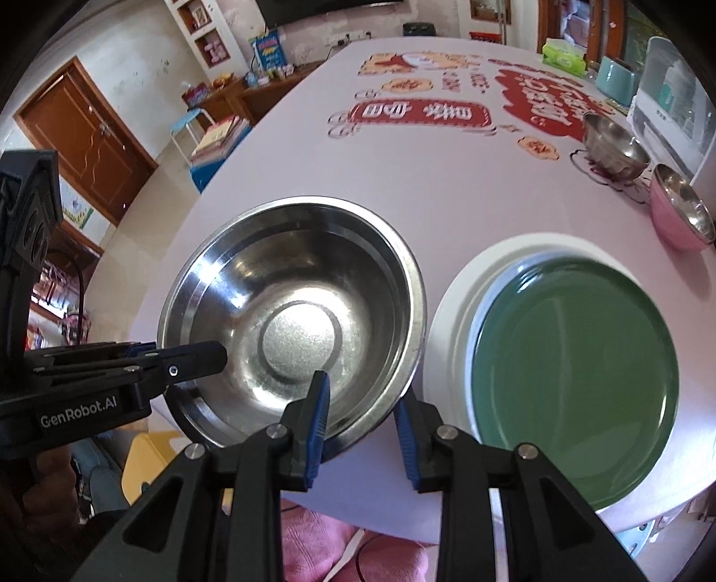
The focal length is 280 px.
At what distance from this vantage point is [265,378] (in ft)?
0.54

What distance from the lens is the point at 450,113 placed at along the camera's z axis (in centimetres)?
29.9

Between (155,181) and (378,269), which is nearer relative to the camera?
(378,269)

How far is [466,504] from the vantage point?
47 millimetres

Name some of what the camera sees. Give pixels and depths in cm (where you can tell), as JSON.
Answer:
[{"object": "large steel bowl", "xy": [291, 323], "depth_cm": 17.8}, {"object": "small steel bowl", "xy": [613, 148]}, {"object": "pink bowl", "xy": [680, 215]}, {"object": "white plate", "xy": [452, 314], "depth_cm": 17.2}, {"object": "white appliance", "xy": [671, 103]}, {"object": "green plate", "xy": [573, 367], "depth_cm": 13.5}]

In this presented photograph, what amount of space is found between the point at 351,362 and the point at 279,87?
227.9 centimetres

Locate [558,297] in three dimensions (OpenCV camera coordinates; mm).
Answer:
(137, -7, 153)

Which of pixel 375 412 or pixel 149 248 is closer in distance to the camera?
pixel 375 412

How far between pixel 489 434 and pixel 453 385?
0.124 feet

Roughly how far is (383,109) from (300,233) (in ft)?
1.01

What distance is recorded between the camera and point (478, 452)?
2.58 inches

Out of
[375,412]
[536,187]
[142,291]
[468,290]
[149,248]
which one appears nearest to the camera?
[375,412]

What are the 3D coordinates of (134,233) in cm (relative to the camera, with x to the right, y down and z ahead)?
(-201.1, -67.1, 175.6)

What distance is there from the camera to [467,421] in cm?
13.7

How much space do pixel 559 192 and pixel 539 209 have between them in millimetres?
48

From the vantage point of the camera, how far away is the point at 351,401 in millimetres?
140

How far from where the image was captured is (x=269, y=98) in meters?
1.62

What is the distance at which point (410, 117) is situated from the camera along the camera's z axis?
0.31 meters
